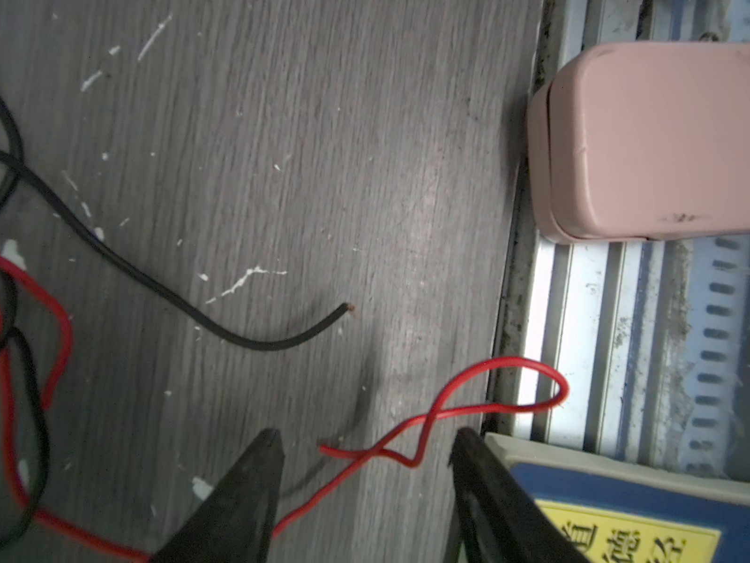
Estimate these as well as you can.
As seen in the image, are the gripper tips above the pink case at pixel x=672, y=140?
No.
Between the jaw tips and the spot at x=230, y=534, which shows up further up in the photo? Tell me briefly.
The jaw tips are further up in the photo.
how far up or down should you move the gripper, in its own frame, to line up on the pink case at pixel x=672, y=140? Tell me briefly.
It's 7.5 centimeters up.
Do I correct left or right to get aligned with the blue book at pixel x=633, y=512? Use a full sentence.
Aligning the TCP with the blue book at pixel x=633, y=512 requires a shift to the right.
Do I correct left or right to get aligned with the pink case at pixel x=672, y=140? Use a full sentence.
Aligning the TCP with the pink case at pixel x=672, y=140 requires a shift to the right.
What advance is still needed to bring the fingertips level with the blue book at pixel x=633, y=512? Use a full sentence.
In the gripper's forward direction, the gap from the tips to the blue book at pixel x=633, y=512 measures 1.2 centimeters.
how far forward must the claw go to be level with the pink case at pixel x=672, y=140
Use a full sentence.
In the gripper's forward direction, the gap from the tips to the pink case at pixel x=672, y=140 measures 7.0 centimeters.
